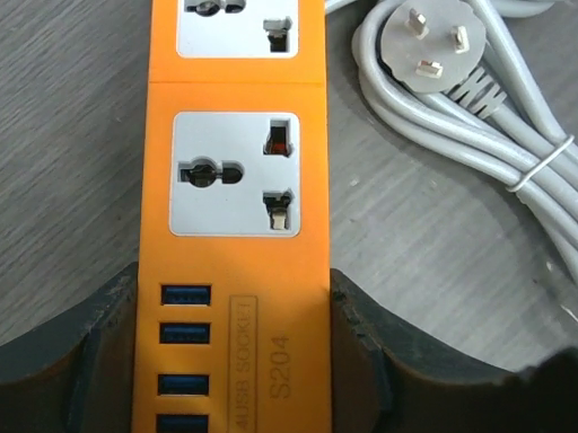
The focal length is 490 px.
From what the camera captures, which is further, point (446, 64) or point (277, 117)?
point (446, 64)

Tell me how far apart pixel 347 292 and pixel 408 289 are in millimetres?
92

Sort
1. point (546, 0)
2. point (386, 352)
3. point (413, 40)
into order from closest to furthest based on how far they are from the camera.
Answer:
point (386, 352), point (413, 40), point (546, 0)

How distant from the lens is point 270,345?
11.6cm

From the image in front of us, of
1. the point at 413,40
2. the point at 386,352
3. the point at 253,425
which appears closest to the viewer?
the point at 386,352

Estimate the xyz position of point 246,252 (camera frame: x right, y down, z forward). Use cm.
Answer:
(-1.1, 0.9, 12.0)

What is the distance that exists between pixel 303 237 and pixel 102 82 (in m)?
0.115

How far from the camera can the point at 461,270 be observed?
0.678ft

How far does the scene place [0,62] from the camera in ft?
0.587

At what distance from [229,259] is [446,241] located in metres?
0.117

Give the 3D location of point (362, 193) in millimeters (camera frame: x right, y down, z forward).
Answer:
(29, -9, 201)

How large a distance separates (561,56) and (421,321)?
0.127 meters

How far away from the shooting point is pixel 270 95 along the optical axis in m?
0.128

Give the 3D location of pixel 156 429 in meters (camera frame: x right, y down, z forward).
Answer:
(-0.031, 0.049, 0.110)

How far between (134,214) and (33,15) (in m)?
0.089

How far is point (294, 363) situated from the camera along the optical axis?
11.6cm

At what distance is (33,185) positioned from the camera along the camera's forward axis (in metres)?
0.180

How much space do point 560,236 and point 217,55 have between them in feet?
0.478

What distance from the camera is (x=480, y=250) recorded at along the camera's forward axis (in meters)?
0.208

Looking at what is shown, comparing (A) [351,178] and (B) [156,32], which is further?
(A) [351,178]

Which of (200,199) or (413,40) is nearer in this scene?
(200,199)

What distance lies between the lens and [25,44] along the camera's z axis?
0.593 feet

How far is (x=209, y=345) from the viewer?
0.115 meters
